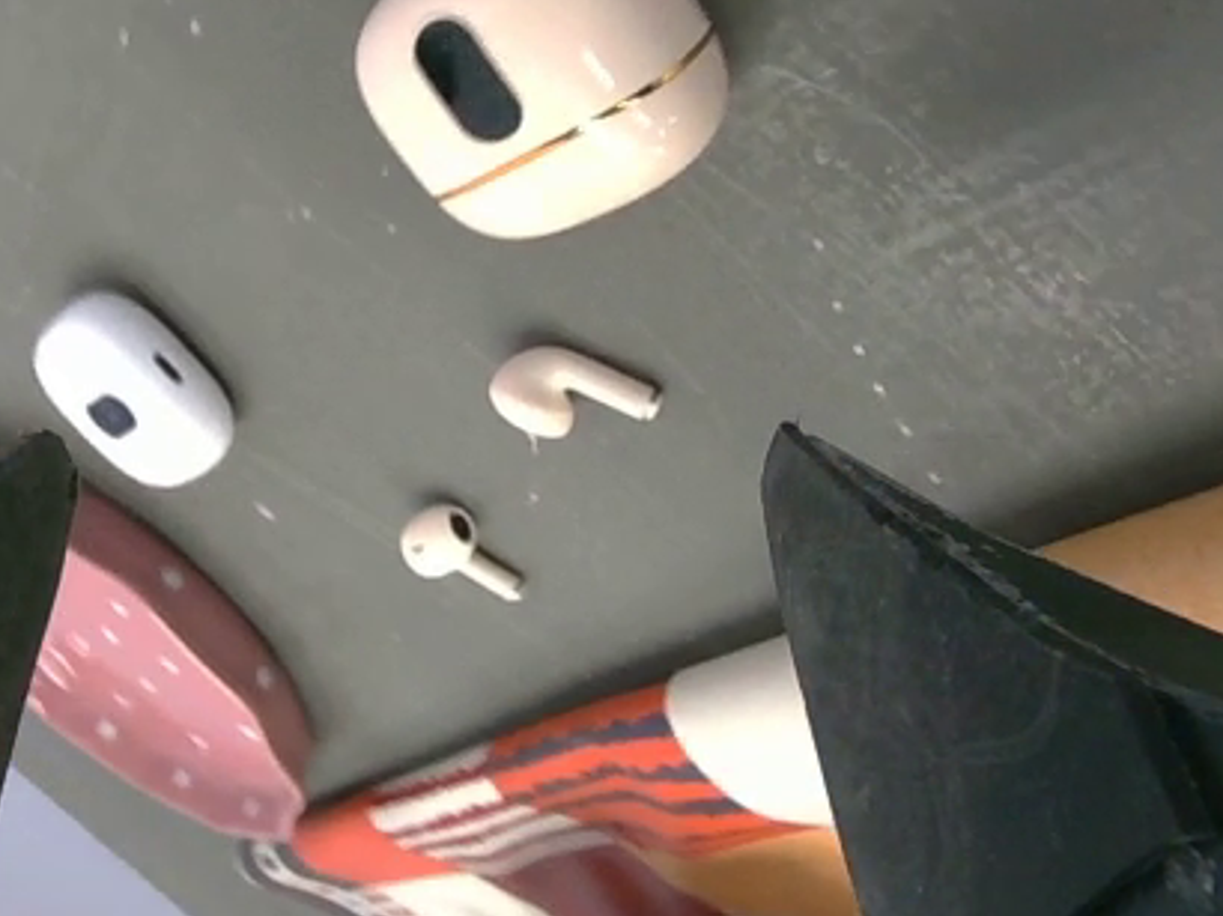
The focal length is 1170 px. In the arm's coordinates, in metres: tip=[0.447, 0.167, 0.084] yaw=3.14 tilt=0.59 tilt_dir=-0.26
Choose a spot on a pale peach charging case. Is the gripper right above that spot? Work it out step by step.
Pale peach charging case: pixel (544, 61)
Where the gripper would land: (640, 196)
Error right in the picture ≈ -0.006 m
Error up in the picture ≈ 0.035 m
Picture right, in the arm's axes = (cos(yaw), sin(yaw)) = (cos(3.14), sin(3.14)) = (-1.000, 0.002)
Picture up, in the arm's axes = (-sin(yaw), cos(yaw)) = (-0.002, -1.000)
Move = error right × picture right + error up × picture up = -0.006 × (-1.000, 0.002) + 0.035 × (-0.002, -1.000) = (0.006, -0.035) m
Target = tip + move = (0.447, 0.167) + (0.006, -0.035) = (0.453, 0.132) m
Length of the move = √(0.006² + (-0.035)²) = 0.036 m
Lined up (within 0.02 m)? 0.036 ≥ 0.02, so no
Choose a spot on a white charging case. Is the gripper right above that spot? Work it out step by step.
White charging case: pixel (120, 374)
Where the gripper would land: (640, 196)
Error right in the picture ≈ -0.113 m
Error up in the picture ≈ -0.086 m
Picture right, in the arm's axes = (cos(yaw), sin(yaw)) = (cos(3.14), sin(3.14)) = (-1.000, 0.002)
Picture up, in the arm's axes = (-sin(yaw), cos(yaw)) = (-0.002, -1.000)
Move = error right × picture right + error up × picture up = -0.113 × (-1.000, 0.002) + (-0.086) × (-0.002, -1.000) = (0.113, 0.086) m
Target = tip + move = (0.447, 0.167) + (0.113, 0.086) = (0.560, 0.253) m
Length of the move = √(0.113² + 0.086²) = 0.142 m
Lined up (within 0.02 m)? 0.142 ≥ 0.02, so no
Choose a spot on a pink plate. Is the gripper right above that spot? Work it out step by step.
Pink plate: pixel (159, 678)
Where the gripper would land: (640, 196)
Error right in the picture ≈ -0.157 m
Error up in the picture ≈ -0.288 m
Picture right, in the arm's axes = (cos(yaw), sin(yaw)) = (cos(3.14), sin(3.14)) = (-1.000, 0.002)
Picture up, in the arm's axes = (-sin(yaw), cos(yaw)) = (-0.002, -1.000)
Move = error right × picture right + error up × picture up = -0.157 × (-1.000, 0.002) + (-0.288) × (-0.002, -1.000) = (0.158, 0.288) m
Target = tip + move = (0.447, 0.167) + (0.158, 0.288) = (0.605, 0.455) m
Length of the move = √(0.158² + 0.288²) = 0.328 m
Lined up (within 0.02 m)? 0.328 ≥ 0.02, so no
